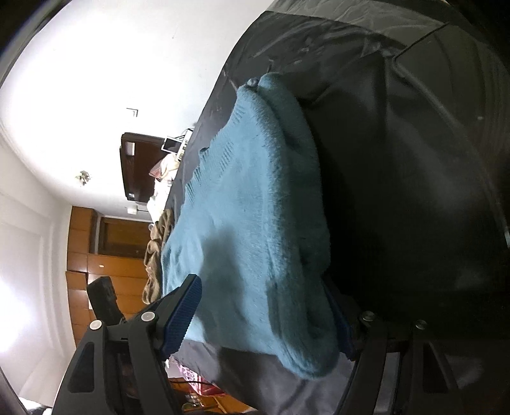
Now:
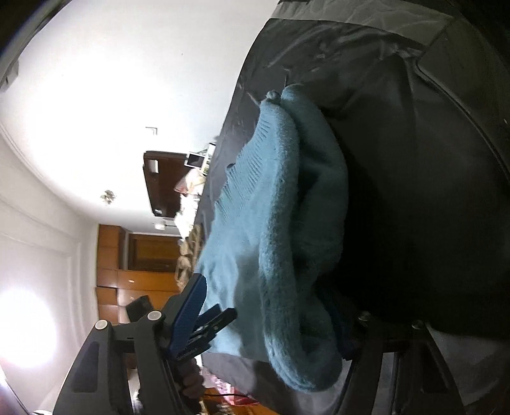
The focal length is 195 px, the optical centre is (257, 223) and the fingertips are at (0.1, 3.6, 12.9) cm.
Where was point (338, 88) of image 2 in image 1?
[315, 80]
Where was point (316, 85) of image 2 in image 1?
[295, 76]
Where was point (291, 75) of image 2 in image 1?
[274, 65]
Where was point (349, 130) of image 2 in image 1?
[320, 120]
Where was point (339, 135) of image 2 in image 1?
[312, 124]
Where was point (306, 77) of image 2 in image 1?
[287, 68]
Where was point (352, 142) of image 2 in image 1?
[321, 130]
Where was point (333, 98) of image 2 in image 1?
[309, 89]
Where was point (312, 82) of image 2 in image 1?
[292, 73]
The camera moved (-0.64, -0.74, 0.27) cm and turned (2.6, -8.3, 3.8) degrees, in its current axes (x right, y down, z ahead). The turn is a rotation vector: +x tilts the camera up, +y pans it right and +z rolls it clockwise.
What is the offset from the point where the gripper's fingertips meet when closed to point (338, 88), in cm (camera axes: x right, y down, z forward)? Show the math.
Match in image 1: (315, 80)
Lens distortion: too large to triangulate
Depth ≈ 11.5 cm
Right of the camera ≈ 6.2 cm
Down from the camera ≈ -10.4 cm
Offset = (right, down, depth) - fingertips = (6.2, -10.4, 11.5) - (0.1, 3.6, 12.9) = (6.1, -14.0, -1.4) cm
Would closing now pinch that exact spot? no
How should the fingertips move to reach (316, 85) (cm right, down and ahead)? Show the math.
Match in image 1: (295, 76)
Lens distortion: too large to triangulate
Depth ≈ 14.0 cm
Right of the camera ≈ 5.4 cm
Down from the camera ≈ -12.6 cm
Offset = (right, down, depth) - fingertips = (5.4, -12.6, 14.0) - (0.1, 3.6, 12.9) = (5.3, -16.2, 1.1) cm
Would closing now pinch that exact spot? no
